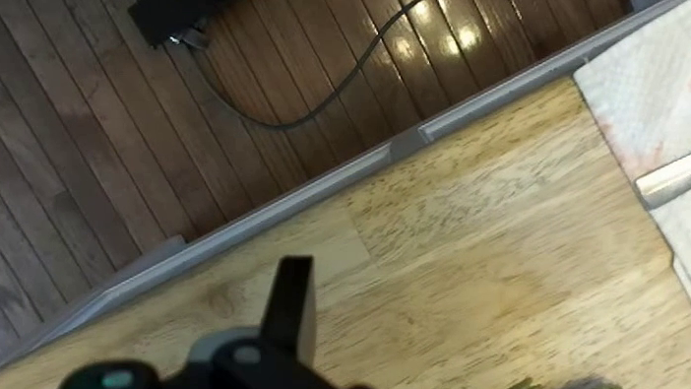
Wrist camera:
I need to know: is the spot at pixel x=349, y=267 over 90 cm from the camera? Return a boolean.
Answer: false
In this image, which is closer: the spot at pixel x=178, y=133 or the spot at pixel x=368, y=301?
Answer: spot at pixel x=368, y=301
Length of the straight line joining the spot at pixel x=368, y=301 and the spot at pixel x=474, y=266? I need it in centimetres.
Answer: 6.2
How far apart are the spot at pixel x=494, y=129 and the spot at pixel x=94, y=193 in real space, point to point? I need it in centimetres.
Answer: 113.3
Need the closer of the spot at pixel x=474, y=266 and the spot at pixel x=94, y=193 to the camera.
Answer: spot at pixel x=474, y=266
